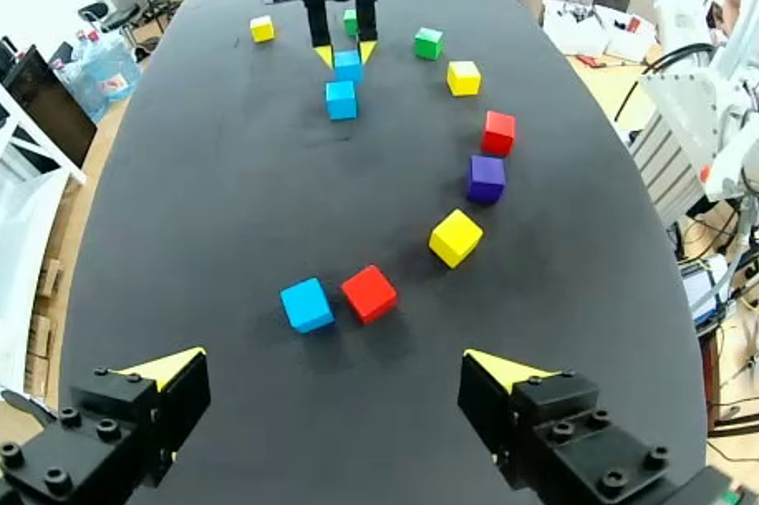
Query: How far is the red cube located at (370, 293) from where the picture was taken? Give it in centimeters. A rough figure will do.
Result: 25 cm.
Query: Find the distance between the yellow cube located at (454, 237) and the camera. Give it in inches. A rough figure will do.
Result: 10 in.
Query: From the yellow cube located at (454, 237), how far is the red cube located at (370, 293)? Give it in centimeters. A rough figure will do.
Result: 8 cm.
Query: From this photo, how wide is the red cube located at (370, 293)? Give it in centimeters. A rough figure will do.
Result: 3 cm.
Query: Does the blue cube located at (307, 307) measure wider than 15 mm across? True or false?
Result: True.
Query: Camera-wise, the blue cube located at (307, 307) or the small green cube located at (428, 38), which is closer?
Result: The blue cube.
